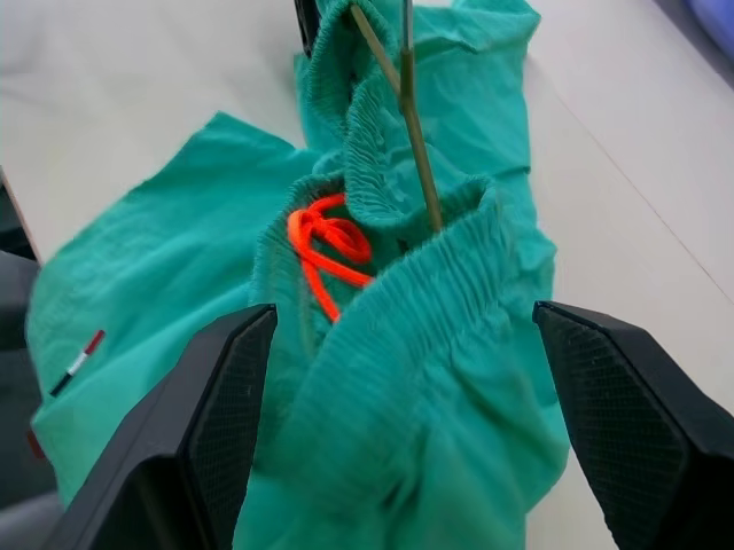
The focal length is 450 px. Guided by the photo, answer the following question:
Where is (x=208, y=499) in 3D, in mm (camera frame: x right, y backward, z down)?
(-22, -63, 32)

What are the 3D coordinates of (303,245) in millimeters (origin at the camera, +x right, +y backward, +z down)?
(-21, -158, -10)

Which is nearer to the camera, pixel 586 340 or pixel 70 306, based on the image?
pixel 586 340

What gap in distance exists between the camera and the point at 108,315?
190 millimetres

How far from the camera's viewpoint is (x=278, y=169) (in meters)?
0.244

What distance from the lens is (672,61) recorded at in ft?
1.415

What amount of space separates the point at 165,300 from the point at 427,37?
23.4 cm

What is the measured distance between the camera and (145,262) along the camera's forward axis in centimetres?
20.1

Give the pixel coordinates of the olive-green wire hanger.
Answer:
[414, 138]

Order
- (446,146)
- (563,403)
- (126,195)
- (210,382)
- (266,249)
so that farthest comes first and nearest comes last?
(446,146)
(126,195)
(266,249)
(563,403)
(210,382)

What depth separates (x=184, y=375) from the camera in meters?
0.070

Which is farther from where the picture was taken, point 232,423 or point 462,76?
point 462,76

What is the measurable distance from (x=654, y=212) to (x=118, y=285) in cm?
36.2

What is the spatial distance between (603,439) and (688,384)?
0.017 metres

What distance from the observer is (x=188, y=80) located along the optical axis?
0.251 m

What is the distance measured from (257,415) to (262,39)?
0.263 metres

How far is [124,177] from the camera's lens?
0.218 meters

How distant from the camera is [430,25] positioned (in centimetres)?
30.6

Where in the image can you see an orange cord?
[332, 267]
